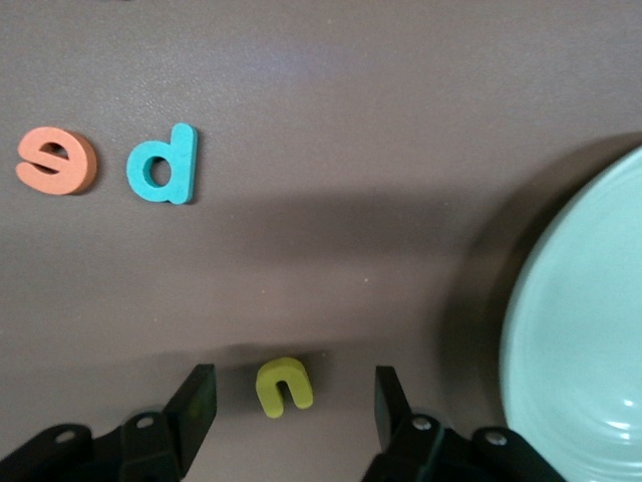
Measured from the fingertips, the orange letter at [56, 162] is 0.13 metres away.
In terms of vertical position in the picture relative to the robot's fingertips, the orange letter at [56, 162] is further up.
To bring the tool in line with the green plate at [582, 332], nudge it right.
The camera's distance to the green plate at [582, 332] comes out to 0.18 metres.
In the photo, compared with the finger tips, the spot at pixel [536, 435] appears lower.
